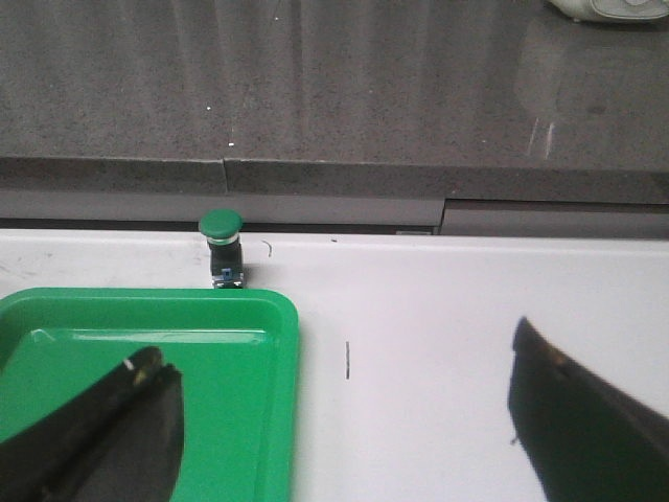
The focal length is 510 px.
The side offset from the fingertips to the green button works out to 10.4 cm to the left.
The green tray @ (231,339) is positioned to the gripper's left.
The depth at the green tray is 45.0 cm.
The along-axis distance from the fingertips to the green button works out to 33.2 cm.
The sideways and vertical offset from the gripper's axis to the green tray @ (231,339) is 9.2 cm to the left and 16.9 cm down.
